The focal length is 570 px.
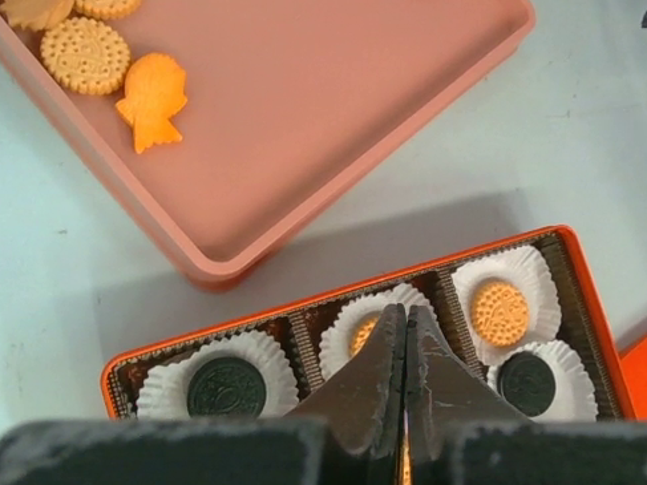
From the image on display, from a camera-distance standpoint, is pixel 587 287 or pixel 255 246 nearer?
pixel 255 246

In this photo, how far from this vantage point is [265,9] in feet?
1.368

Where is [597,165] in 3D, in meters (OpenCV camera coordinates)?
(0.246, -0.070, 0.485)

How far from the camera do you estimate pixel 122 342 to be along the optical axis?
1.189 feet

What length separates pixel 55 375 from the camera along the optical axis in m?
0.350

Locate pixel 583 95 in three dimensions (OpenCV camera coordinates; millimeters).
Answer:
(239, -136, 496)

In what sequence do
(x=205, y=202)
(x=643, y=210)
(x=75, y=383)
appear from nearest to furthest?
(x=75, y=383), (x=205, y=202), (x=643, y=210)

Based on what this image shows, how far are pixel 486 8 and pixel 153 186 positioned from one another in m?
0.306

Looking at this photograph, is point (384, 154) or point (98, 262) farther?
point (384, 154)

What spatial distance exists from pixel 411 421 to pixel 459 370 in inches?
0.85

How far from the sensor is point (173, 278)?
0.377 metres

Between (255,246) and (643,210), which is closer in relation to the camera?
(255,246)

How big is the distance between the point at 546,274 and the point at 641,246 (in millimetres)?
131

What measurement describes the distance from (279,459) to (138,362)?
322 mm

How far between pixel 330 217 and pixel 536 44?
0.850 ft

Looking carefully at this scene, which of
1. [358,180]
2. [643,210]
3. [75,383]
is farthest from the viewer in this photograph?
[643,210]

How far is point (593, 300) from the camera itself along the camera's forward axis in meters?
0.390

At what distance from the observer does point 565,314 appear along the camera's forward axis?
1.348 feet

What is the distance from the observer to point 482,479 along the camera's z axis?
0.101 ft

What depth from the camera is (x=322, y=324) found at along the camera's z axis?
380mm

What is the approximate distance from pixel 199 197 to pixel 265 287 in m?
0.072

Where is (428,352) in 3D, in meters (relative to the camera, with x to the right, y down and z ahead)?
(0.020, 0.021, 0.106)

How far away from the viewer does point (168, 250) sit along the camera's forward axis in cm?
37.6
